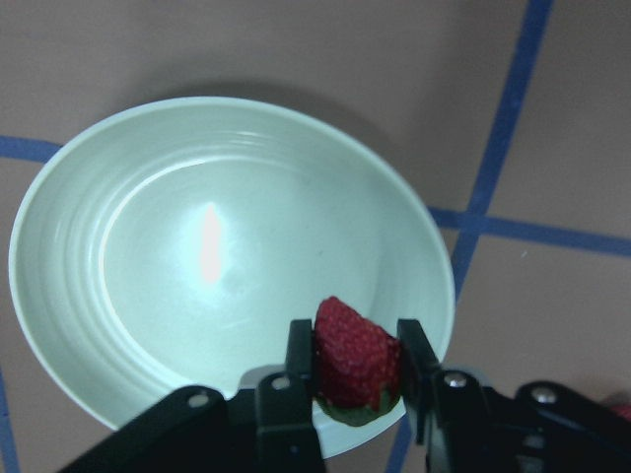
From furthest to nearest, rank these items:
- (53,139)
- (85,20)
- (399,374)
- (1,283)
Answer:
1. (1,283)
2. (53,139)
3. (85,20)
4. (399,374)

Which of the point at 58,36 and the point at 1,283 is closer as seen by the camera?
the point at 58,36

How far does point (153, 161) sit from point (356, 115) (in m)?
0.092

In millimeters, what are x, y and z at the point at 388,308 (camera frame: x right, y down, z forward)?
(33, 37, 229)

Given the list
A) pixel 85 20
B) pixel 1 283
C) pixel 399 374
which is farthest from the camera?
pixel 1 283

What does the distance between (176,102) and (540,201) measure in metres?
0.169

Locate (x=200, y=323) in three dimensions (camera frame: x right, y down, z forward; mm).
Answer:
(-65, 47, 244)

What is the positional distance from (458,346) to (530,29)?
160mm

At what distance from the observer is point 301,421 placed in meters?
0.095

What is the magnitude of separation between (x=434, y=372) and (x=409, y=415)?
0.023 metres

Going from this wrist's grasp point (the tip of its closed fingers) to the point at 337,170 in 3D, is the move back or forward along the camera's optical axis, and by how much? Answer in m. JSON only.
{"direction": "forward", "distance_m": 0.041}

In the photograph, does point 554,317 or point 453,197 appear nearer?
point 453,197

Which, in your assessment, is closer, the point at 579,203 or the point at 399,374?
the point at 399,374

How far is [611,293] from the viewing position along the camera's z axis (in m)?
0.238

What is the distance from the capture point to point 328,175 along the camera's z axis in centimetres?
20.4

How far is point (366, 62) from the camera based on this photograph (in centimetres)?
19.5

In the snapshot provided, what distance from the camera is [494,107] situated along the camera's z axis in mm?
202

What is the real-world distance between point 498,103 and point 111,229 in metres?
0.186

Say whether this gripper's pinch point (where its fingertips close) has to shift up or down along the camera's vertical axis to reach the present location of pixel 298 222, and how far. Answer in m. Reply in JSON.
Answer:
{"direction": "up", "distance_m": 0.045}

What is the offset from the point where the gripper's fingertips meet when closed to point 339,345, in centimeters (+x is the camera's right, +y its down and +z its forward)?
(-0.7, -0.6, -2.1)

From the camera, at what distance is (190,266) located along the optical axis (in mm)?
231

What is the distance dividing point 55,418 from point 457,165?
27.9cm

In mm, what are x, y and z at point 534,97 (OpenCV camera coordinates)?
(92, -60, 200)

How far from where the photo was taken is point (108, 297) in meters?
0.235

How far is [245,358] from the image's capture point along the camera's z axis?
252mm

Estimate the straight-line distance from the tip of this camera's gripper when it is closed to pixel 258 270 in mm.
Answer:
87

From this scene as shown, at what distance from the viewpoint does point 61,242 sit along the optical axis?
0.214m
